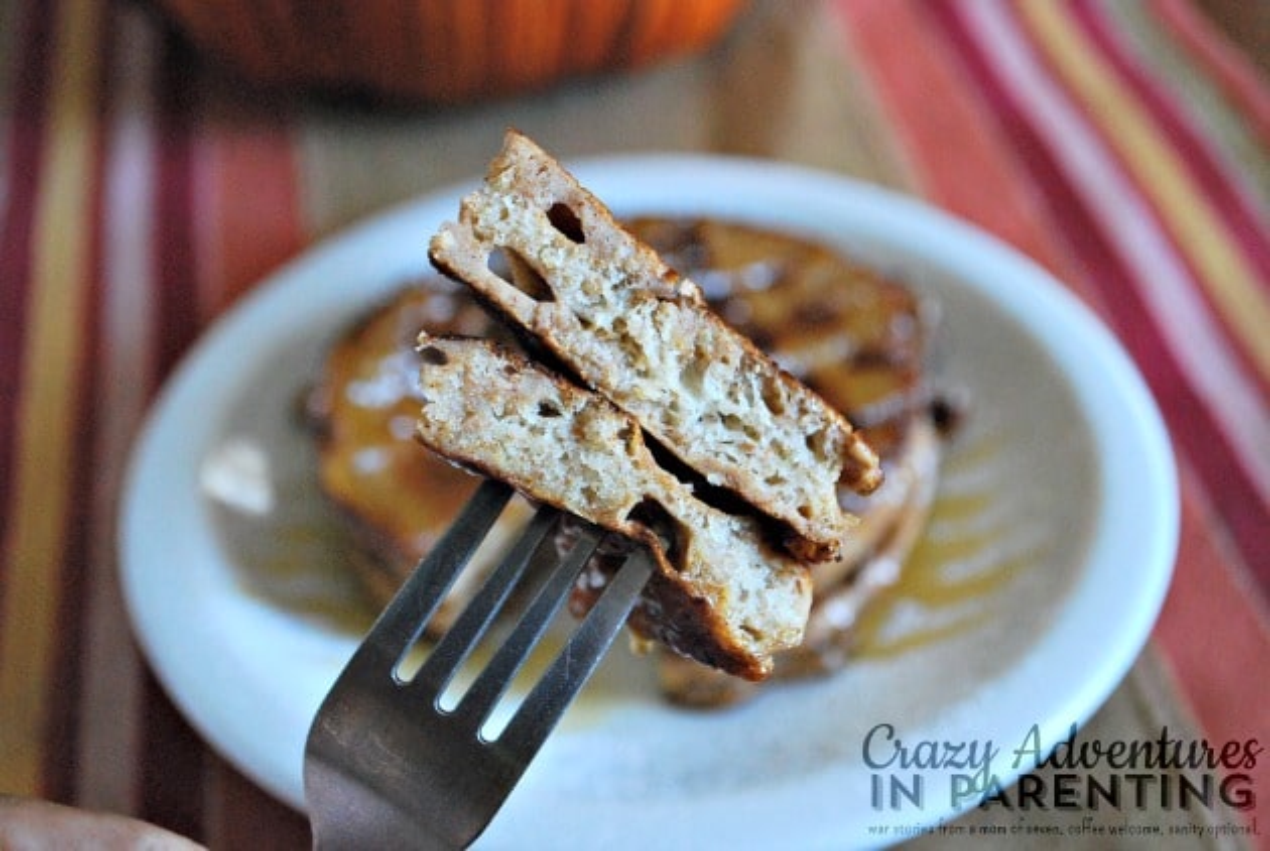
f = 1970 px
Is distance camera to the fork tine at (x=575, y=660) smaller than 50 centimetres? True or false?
true
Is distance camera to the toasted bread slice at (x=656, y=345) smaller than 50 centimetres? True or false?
true
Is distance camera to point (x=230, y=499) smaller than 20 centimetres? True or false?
false
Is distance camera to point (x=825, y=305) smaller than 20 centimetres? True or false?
false
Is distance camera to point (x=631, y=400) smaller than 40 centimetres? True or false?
true
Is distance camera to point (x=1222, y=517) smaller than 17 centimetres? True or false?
false
